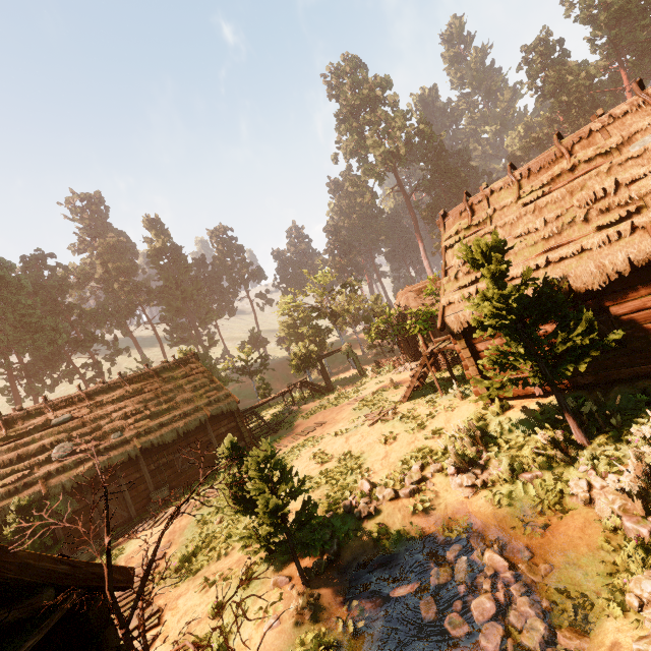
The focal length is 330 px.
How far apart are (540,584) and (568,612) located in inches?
28.9

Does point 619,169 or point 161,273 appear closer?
point 619,169

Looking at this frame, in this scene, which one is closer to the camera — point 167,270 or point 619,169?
point 619,169

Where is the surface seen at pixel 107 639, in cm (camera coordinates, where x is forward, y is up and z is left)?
(439, -424, 295)

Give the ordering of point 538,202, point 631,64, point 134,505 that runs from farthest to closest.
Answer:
point 631,64 → point 134,505 → point 538,202

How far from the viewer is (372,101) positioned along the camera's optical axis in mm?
62406

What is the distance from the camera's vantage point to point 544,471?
28.5 feet

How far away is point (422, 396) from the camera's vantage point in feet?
54.5

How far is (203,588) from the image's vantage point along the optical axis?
31.2 feet

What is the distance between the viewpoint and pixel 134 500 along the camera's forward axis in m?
17.2

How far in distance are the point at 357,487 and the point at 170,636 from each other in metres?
6.35

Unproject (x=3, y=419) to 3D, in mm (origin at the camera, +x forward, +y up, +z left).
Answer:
(17594, -5086, 17401)

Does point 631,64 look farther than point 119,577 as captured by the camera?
Yes

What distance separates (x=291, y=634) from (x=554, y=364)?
1050 centimetres

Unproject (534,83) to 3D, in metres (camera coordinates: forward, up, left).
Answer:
(54.94, 40.77, -35.28)

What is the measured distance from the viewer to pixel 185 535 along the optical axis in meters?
13.0

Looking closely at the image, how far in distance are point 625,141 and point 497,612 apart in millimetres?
13374

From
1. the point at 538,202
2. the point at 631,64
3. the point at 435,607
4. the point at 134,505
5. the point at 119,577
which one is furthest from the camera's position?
the point at 631,64

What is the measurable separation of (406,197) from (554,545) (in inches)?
2642

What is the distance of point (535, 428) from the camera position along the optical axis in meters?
9.55

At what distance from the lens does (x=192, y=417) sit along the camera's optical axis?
65.8 ft

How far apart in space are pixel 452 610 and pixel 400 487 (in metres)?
3.68

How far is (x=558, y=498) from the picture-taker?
7.97 meters
